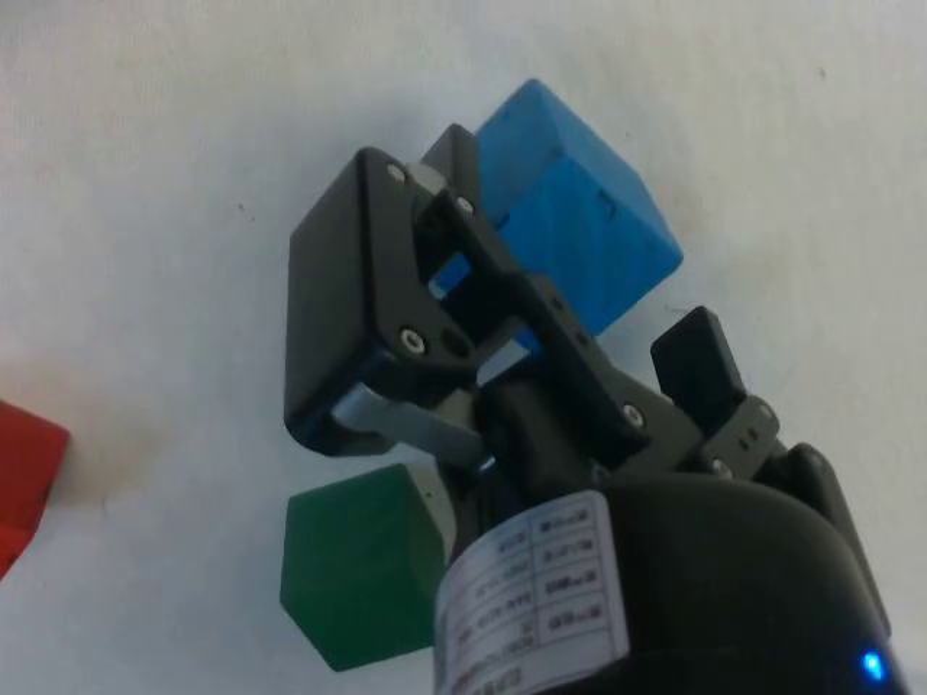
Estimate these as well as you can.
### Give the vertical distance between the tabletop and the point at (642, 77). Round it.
0 centimeters.

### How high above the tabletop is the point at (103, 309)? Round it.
0 centimeters.

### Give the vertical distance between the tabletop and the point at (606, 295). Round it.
5 centimeters.

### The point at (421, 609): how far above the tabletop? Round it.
5 centimeters.

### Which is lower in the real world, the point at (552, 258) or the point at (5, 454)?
The point at (5, 454).

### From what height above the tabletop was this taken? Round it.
24 centimeters.

